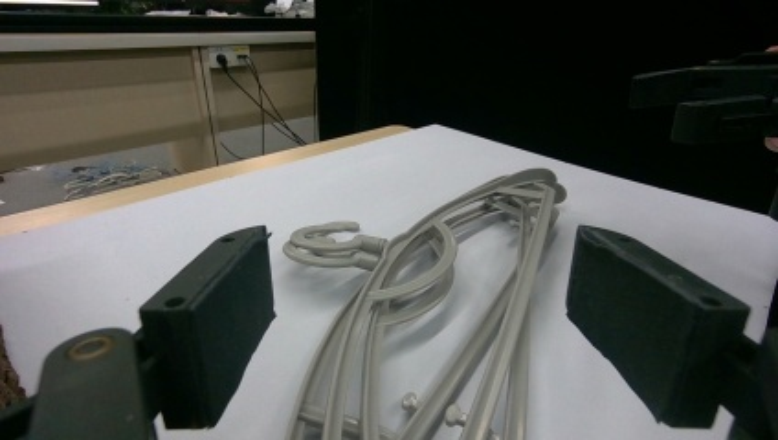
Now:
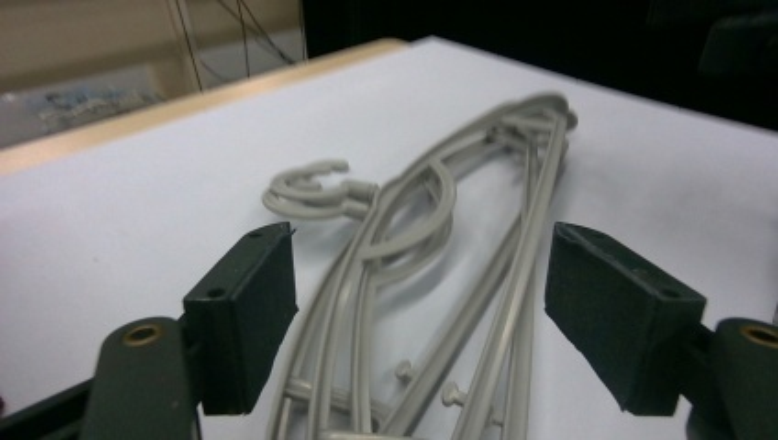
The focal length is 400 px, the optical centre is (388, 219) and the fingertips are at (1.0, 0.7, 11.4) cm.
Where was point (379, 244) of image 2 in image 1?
[388, 288]
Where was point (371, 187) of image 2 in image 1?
[381, 241]
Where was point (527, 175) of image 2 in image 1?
[521, 237]
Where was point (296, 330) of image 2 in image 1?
[311, 363]
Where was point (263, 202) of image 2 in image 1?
[284, 251]
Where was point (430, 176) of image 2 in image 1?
[433, 236]
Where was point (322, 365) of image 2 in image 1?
[334, 394]
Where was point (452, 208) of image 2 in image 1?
[453, 261]
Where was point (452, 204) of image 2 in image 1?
[453, 257]
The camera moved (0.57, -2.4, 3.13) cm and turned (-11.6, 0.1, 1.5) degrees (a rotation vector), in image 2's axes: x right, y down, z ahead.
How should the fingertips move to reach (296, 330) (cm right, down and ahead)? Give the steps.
In image 1: (311, 363)
Lens distortion: small
Corrected for the turn = (311, 363) rotated by (11.6, -0.1, -1.5) degrees = (317, 279)
Disparity in y = 279 - 330 = -51 px
Pixels from centre = 279 - 219 = 60 px
Depth = (focal length × move down - pixels from centre × move ahead) / disparity = (400 × (-2.4) - 60 × 3.13) / (-51) = (-960 - 187.8) / (-51) = -1147.8 / (-51) = 22.5 cm
Right of the camera = (x - centre x) × depth / focal length = (296 - 388) × 22.5 / 400 = -5.2 cm
Down from the camera = (y - centre y) × depth / focal length = (330 - 219) × 22.5 / 400 = 6.2 cm
From the fingertips = (right, down, depth) - fingertips = (-5.2, 6.2, 22.5) - (1.0, 0.7, 11.4) = (-6.2, 5.5, 11.1) cm
If I closed now, would that point be between the fingertips? no
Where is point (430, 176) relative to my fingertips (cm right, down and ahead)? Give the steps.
In image 1: (433, 236)
Lens distortion: small
Corrected for the turn = (433, 236) rotated by (11.6, -0.1, -1.5) degrees = (432, 153)
Disparity in y = 153 - 176 = -23 px
Pixels from centre = 153 - 219 = -66 px
Depth = (focal length × move down - pixels from centre × move ahead) / disparity = (400 × (-2.4) - (-66) × 3.13) / (-23) = (-960 - (-206.58)) / (-23) = -753.42 / (-23) = 32.8 cm
Right of the camera = (x - centre x) × depth / focal length = (430 - 388) × 32.8 / 400 = 3.4 cm
Down from the camera = (y - centre y) × depth / focal length = (176 - 219) × 32.8 / 400 = -3.5 cm
From the fingertips = (right, down, depth) - fingertips = (3.4, -3.5, 32.8) - (1.0, 0.7, 11.4) = (2.4, -4.2, 21.4) cm
If I closed now, would that point be between the fingertips? no
